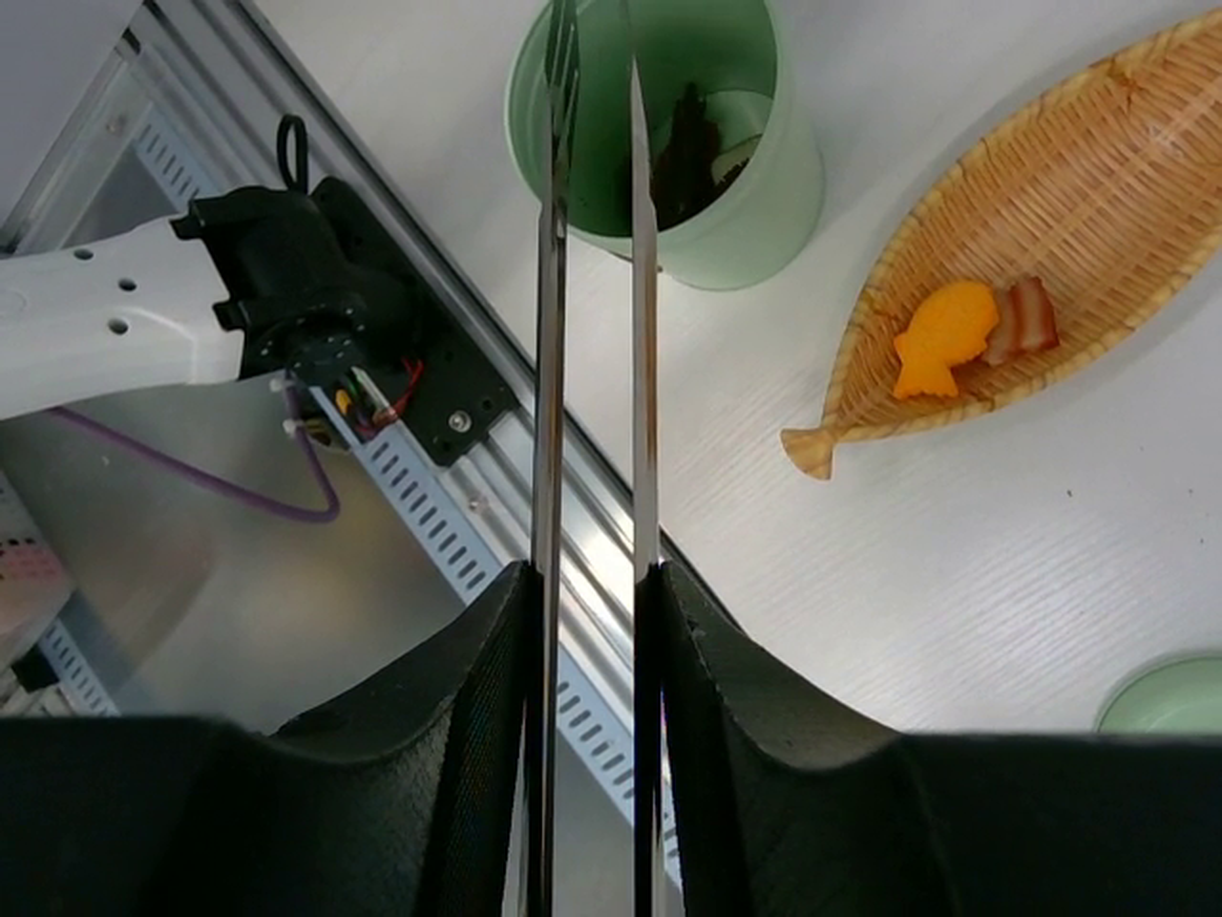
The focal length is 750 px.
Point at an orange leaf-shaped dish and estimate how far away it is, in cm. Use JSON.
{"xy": [1089, 195], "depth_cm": 34.0}
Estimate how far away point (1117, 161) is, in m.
0.335
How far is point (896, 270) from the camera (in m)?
0.353
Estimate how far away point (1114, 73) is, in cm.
31.2
